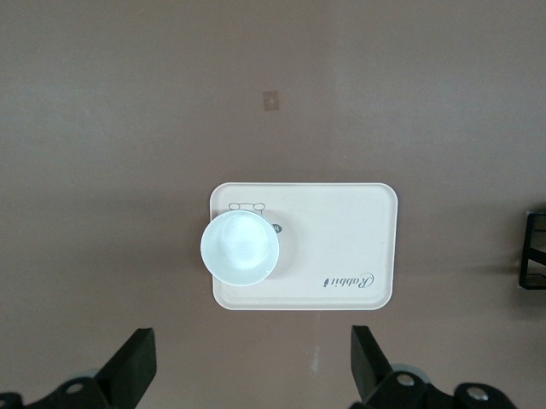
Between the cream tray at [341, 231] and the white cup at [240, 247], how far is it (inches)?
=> 6.7 in.
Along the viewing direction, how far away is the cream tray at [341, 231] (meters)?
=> 0.554 m.
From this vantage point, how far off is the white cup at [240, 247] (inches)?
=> 21.4 in.
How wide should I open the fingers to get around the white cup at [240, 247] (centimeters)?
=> 11.8 cm.
